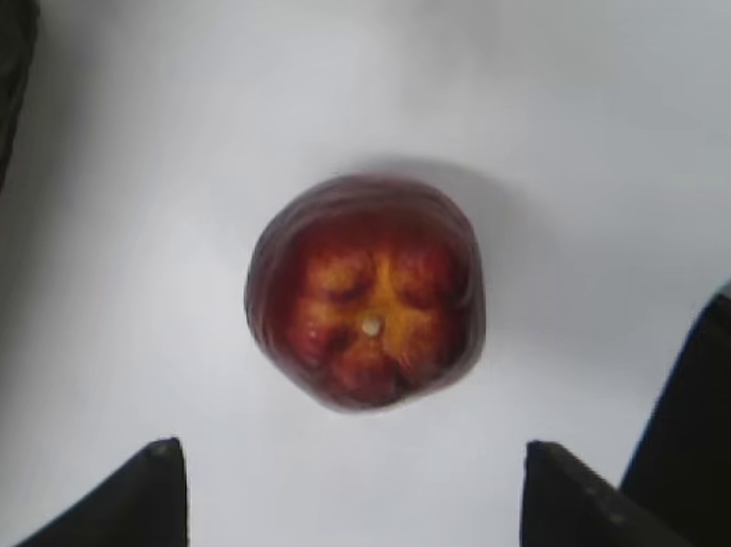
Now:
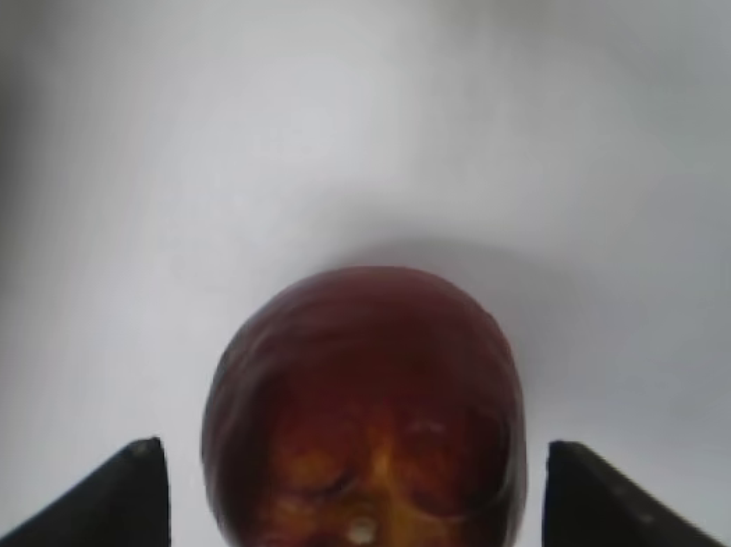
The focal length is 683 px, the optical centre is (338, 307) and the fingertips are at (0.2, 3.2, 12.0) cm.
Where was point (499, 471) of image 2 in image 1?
[462, 283]
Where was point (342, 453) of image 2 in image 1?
[357, 268]
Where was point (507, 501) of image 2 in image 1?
[469, 311]
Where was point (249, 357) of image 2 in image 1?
[285, 225]
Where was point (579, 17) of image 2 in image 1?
out of view
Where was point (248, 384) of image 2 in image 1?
[286, 239]
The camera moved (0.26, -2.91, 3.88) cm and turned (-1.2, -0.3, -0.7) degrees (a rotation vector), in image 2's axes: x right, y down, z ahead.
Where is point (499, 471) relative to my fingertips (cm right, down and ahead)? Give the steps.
In image 1: (462, 283)
Lens distortion: small
Corrected for the turn = (462, 283) rotated by (1.2, 0.3, 0.7) degrees = (466, 270)
Shift in y = 270 - 471 = -201 px
Pixels from centre = 270 - 307 = -37 px
Depth = (focal length · move down - pixels from centre · move ahead) / shift = (683 · (-2.91) - (-37) · 3.88) / (-201) = (-1987.53 - (-143.56)) / (-201) = -1843.97 / (-201) = 9.2 cm
Right of the camera = (x - centre x) · depth / focal length = (499 - 338) · 9.2 / 683 = 2.2 cm
Down from the camera = (y - centre y) · depth / focal length = (471 - 307) · 9.2 / 683 = 2.2 cm
From the fingertips = (right, down, depth) - fingertips = (2.2, 2.2, 9.2) - (0.2, 3.2, 12.0) = (2.0, -1.0, -2.8) cm
Between the fingers? no
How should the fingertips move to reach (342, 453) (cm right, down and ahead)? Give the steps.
In image 1: (357, 268)
Lens distortion: small
Corrected for the turn = (357, 268) rotated by (1.2, 0.3, 0.7) degrees = (361, 254)
Shift in y = 254 - 453 = -199 px
Pixels from centre = 254 - 307 = -53 px
Depth = (focal length · move down - pixels from centre · move ahead) / shift = (683 · (-2.91) - (-53) · 3.88) / (-199) = (-1987.53 - (-205.64)) / (-199) = -1781.89 / (-199) = 9.0 cm
Right of the camera = (x - centre x) · depth / focal length = (342 - 338) · 9.0 / 683 = 0.1 cm
Down from the camera = (y - centre y) · depth / focal length = (453 - 307) · 9.0 / 683 = 1.9 cm
From the fingertips = (right, down, depth) - fingertips = (0.1, 1.9, 9.0) - (0.2, 3.2, 12.0) = (-0.1, -1.3, -3.0) cm
Between the fingers? no
